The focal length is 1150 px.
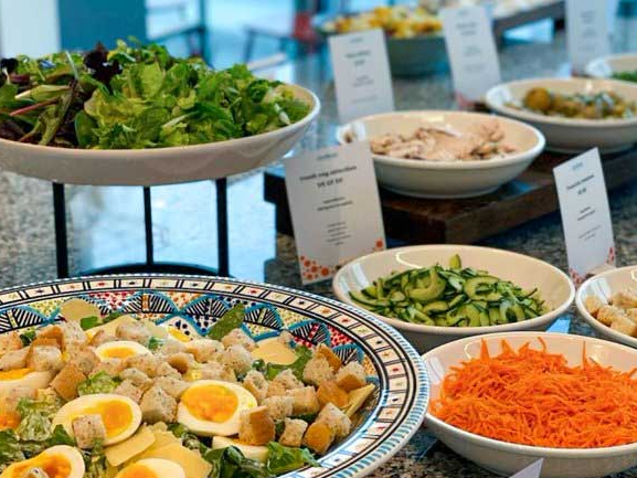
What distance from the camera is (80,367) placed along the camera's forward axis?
973 mm

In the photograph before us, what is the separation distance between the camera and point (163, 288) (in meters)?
1.15

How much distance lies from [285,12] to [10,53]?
3.77m

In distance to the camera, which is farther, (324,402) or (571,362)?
(571,362)

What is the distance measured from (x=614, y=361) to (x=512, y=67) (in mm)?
1766

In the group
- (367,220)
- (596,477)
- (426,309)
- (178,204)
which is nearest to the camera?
(596,477)

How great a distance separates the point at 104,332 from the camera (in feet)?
3.47

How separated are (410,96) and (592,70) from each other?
1.40ft

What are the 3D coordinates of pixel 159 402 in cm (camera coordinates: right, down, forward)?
(-13, 13, 93)

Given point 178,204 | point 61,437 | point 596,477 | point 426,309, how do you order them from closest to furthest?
point 61,437 < point 596,477 < point 426,309 < point 178,204

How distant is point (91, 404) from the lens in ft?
3.05

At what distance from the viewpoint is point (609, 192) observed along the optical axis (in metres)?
1.98

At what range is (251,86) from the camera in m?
1.42

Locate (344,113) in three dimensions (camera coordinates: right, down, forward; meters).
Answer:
(0.05, -0.23, 2.08)

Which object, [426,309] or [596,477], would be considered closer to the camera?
[596,477]

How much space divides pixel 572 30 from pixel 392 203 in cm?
118

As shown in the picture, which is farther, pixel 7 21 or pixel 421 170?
pixel 7 21

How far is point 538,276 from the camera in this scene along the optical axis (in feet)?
4.76

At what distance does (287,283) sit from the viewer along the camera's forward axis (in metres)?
1.61

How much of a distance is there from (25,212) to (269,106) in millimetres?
683

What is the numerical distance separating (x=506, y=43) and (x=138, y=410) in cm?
248

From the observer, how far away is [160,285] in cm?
115

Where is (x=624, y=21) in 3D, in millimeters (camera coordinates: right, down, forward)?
(969, -690, 3604)
